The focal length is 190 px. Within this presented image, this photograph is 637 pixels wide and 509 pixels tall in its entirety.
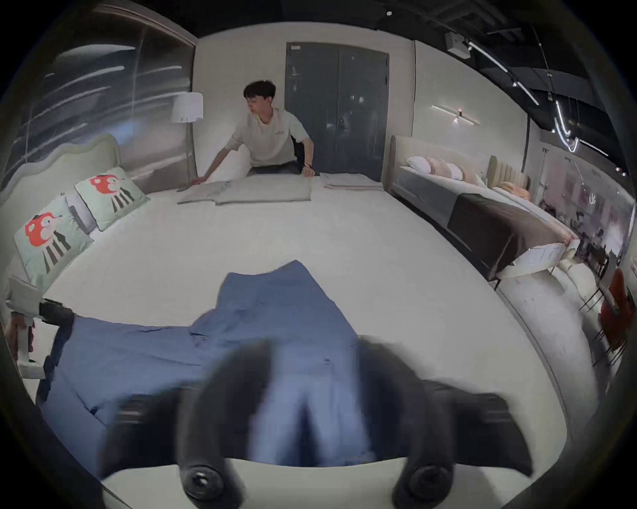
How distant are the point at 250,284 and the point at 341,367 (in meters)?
0.193

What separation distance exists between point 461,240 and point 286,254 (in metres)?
1.519

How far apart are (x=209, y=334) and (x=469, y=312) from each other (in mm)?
423

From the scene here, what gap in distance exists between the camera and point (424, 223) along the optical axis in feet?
1.847

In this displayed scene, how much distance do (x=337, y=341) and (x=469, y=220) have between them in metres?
1.540

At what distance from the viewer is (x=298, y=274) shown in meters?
0.325

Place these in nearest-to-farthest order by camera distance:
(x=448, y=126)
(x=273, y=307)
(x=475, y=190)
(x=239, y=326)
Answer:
(x=239, y=326) < (x=273, y=307) < (x=475, y=190) < (x=448, y=126)

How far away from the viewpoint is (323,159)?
2.468 m

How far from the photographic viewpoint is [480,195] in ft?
4.081

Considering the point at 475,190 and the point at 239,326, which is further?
the point at 475,190

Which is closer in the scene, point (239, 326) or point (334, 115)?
point (239, 326)

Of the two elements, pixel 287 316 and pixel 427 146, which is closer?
pixel 287 316

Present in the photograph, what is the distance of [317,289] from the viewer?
0.984 ft

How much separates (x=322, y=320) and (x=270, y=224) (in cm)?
33.7

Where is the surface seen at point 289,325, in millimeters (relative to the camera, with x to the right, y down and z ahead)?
(-39, 94, 241)

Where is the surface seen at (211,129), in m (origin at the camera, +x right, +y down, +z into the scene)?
(-1.483, -1.754, 1.952)

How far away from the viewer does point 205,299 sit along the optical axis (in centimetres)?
27.2

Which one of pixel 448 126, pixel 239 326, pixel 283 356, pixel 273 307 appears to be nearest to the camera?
pixel 283 356

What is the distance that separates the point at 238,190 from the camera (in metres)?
0.799

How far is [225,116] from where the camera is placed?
1896 mm

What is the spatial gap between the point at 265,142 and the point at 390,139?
80.63 inches

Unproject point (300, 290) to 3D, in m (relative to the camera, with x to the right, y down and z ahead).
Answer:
(-0.029, 0.055, 0.295)

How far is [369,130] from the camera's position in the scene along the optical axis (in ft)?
7.423
